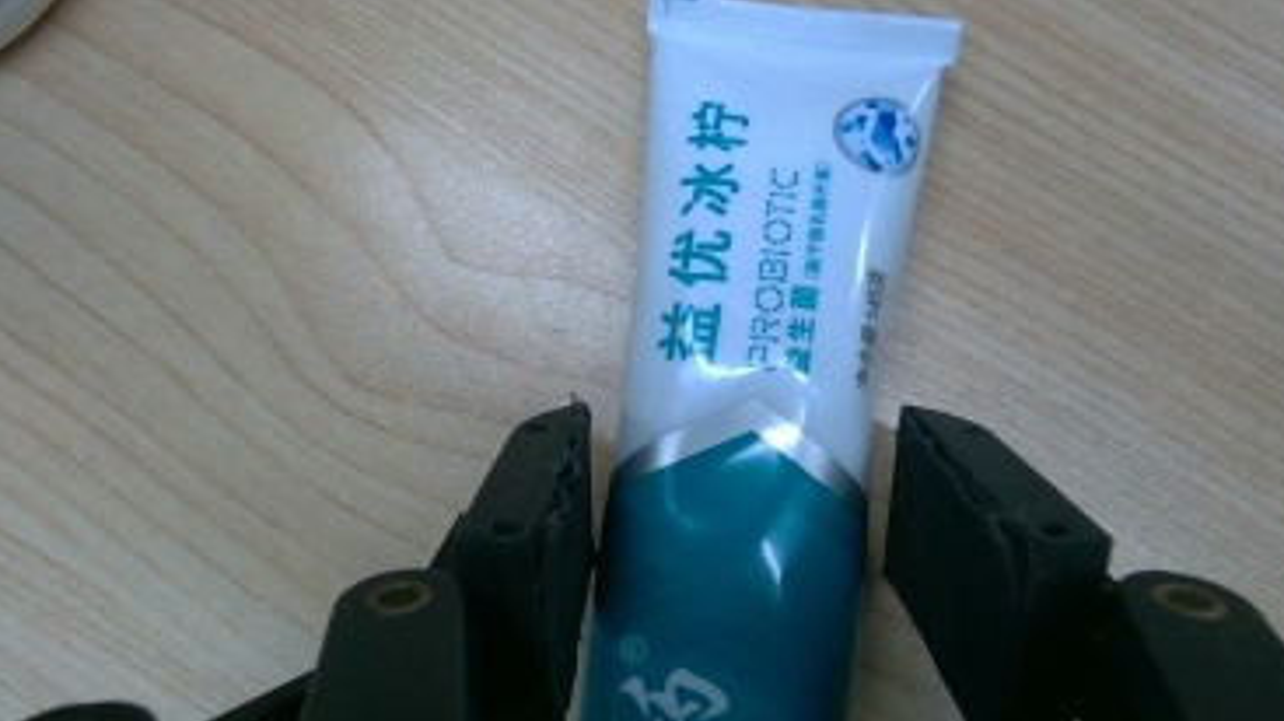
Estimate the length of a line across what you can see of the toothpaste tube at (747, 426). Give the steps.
Physical span ≈ 3.2 cm
Opposite edges: (623, 414), (870, 438)
Apparent span = sqrt((870 - 623)^2 + (438 - 414)^2) = 248 px
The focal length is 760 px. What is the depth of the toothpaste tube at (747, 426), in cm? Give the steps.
Depth = focal length * physical span / apparent span = 760 * 3.2 / 248 = 9.8 cm
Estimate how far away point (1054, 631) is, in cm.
6.7
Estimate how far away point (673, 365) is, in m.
0.098
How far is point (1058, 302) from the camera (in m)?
0.114
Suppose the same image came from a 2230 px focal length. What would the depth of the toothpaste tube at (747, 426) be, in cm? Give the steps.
Depth = focal length * physical span / apparent span = 2230 * 3.2 / 248 = 28.8 cm
